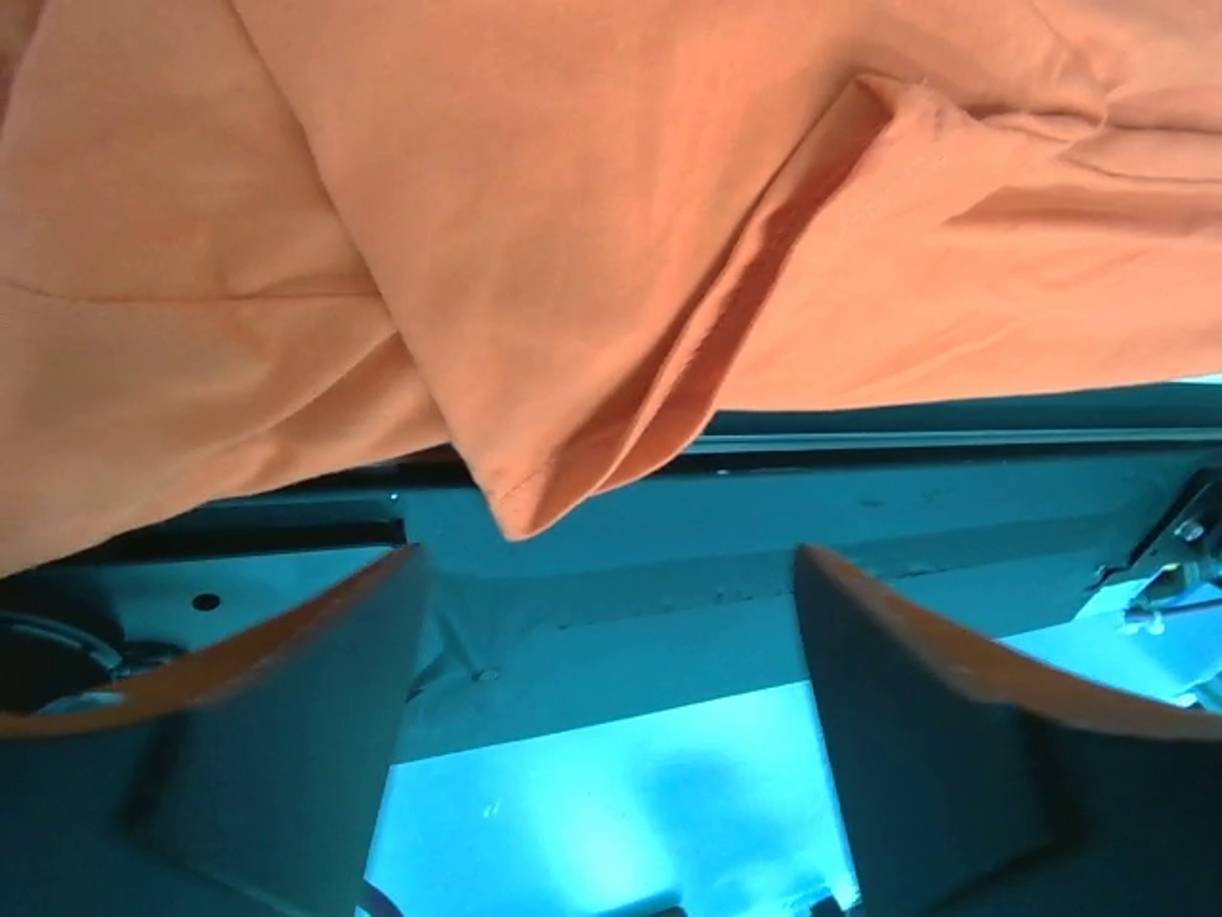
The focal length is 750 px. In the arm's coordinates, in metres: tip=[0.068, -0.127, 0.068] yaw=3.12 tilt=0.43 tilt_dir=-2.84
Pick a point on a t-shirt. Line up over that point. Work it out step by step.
T-shirt: pixel (526, 501)
Going straight down, the gripper lands at: (532, 421)
Error right in the picture ≈ -0.003 m
Error up in the picture ≈ -0.028 m
Picture right, in the arm's axes = (cos(yaw), sin(yaw)) = (cos(3.12), sin(3.12)) = (-1.000, 0.022)
Picture up, in the arm's axes = (-sin(yaw), cos(yaw)) = (-0.022, -1.000)
Move = error right * picture right + error up * picture up = -0.003 * (-1.000, 0.022) + (-0.028) * (-0.022, -1.000) = (0.004, 0.028) m
Goal = tip + move = (0.068, -0.127) + (0.004, 0.028) = (0.072, -0.099) m
Distance to move = sqrt(0.004^2 + 0.028^2) = 0.028 m
Lined up before the move (within 0.02 m)? 0.028 >= 0.02, so no
